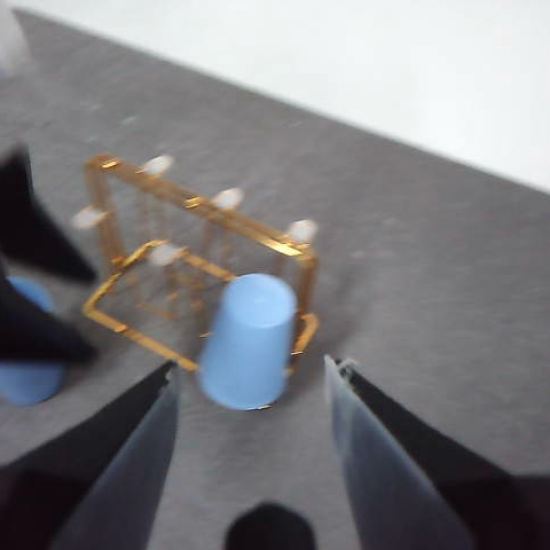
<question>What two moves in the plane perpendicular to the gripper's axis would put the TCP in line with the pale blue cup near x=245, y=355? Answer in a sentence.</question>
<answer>Go 1.4 cm to the left and 14.0 cm down.</answer>
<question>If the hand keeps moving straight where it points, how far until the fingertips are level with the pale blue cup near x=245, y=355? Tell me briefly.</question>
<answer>Estimated 24.8 cm.</answer>
